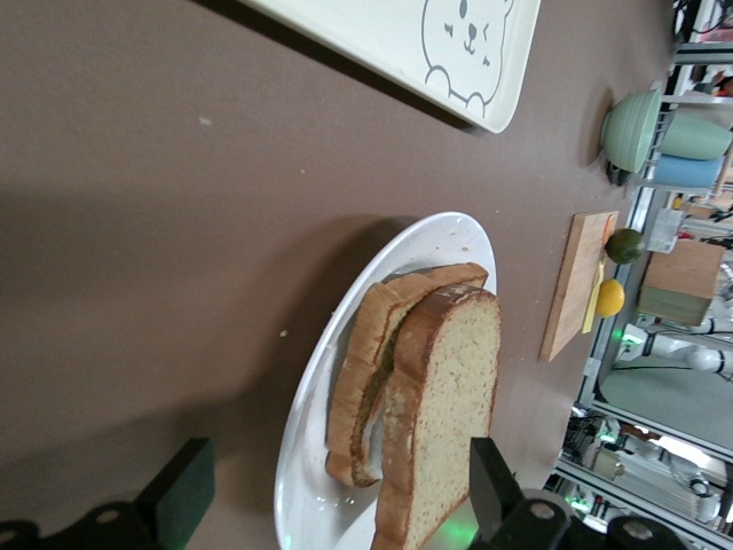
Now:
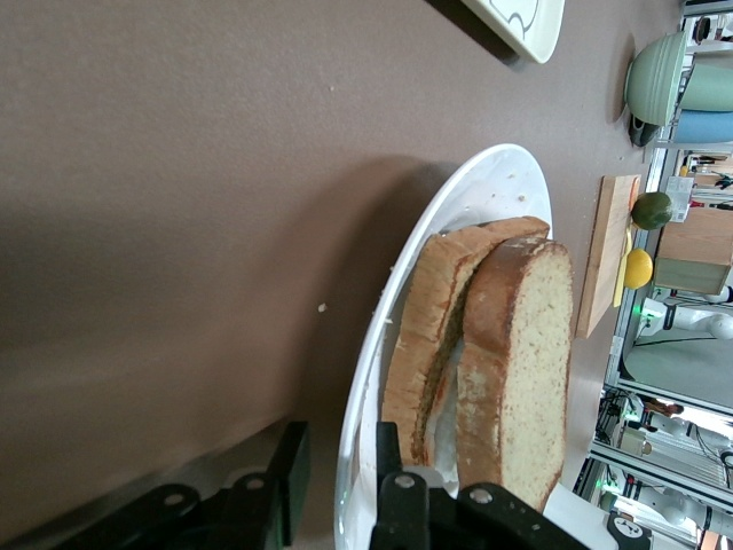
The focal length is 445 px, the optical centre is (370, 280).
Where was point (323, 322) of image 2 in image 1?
[284, 344]
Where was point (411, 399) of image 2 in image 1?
[352, 409]
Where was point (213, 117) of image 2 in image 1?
[212, 200]
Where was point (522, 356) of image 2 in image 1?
[440, 383]
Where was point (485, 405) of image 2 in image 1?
[403, 419]
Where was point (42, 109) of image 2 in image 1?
[101, 207]
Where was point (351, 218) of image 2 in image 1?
[315, 264]
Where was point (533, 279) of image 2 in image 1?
[454, 322]
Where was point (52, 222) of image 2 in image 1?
[99, 277]
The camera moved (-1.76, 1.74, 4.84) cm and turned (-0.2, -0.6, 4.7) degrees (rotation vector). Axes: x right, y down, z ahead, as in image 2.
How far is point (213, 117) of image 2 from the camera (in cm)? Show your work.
Same point in image 1: (212, 200)
Lens distortion: small
With the camera's turn undone = (212, 200) rotated by (0.2, 0.6, -4.7) degrees = (211, 212)
Shift in y = 212 - 117 = 95 px
Pixels from centre = 212 - 280 = -68 px
Depth = (focal length * move down - pixels from centre * move ahead) / shift = (445 * 1.74 - (-68) * 4.84) / 95 = (774.3 - (-329.12)) / 95 = 1103.42 / 95 = 11.6 cm
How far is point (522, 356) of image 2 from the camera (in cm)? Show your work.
Same point in image 1: (440, 383)
Lens distortion: small
With the camera's turn undone = (440, 383) rotated by (0.2, 0.6, -4.7) degrees = (453, 375)
Shift in x = 453 - 522 = -69 px
Pixels from centre = 453 - 370 = 83 px
Depth = (focal length * move right - pixels from centre * move ahead) / shift = (445 * (-1.76) - 83 * 4.84) / (-69) = (-783.2 - 401.72) / (-69) = -1184.92 / (-69) = 17.2 cm
